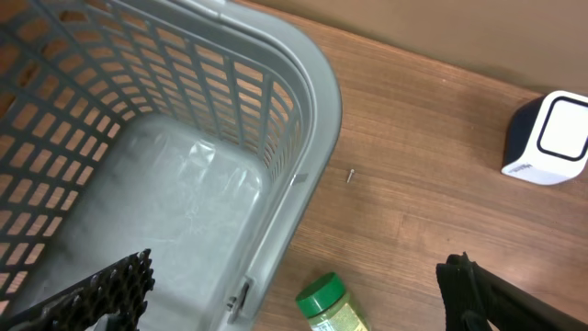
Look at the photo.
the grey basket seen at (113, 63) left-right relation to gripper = left
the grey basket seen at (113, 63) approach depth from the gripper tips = 273 millimeters
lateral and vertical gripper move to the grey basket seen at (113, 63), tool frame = left by 201 millimeters; up by 30 millimeters
